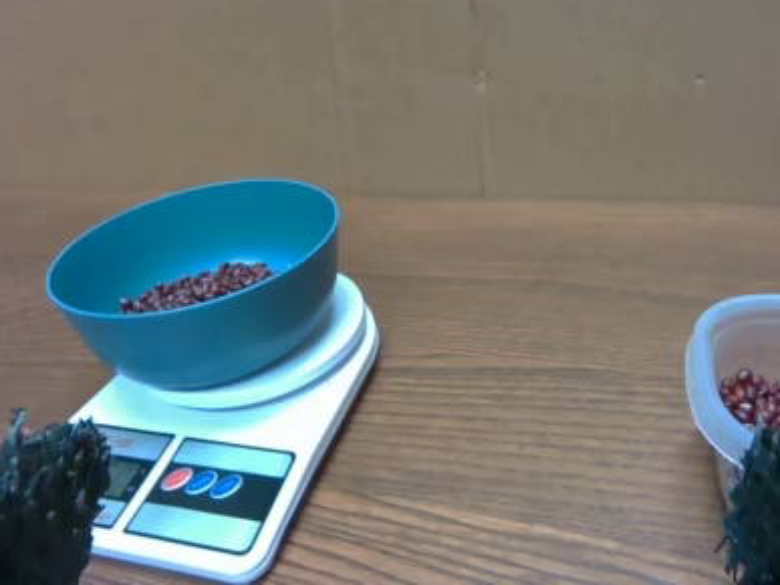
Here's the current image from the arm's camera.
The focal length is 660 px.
- Is the blue bowl @ (256, 220) narrow enough for a 60mm grip? Write 1 for yes and 0 for no.
= 0
- Which vertical direction in the frame gets the blue bowl @ (256, 220) over to the scale @ (220, 450)?
= down
- For horizontal centring in the photo, must the scale @ (220, 450) travel left or right?
= right
